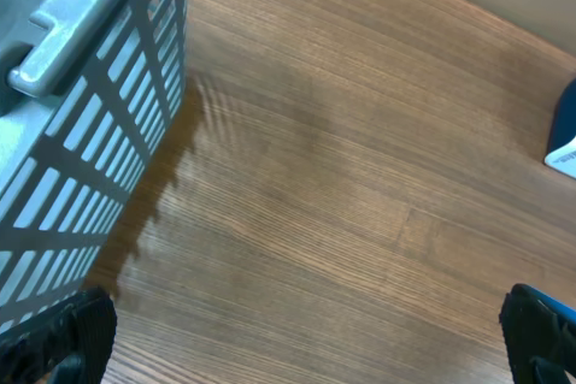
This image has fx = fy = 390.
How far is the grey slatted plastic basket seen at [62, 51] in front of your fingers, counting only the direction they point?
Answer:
0.039m
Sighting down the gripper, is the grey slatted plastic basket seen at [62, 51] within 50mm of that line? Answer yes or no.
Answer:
no
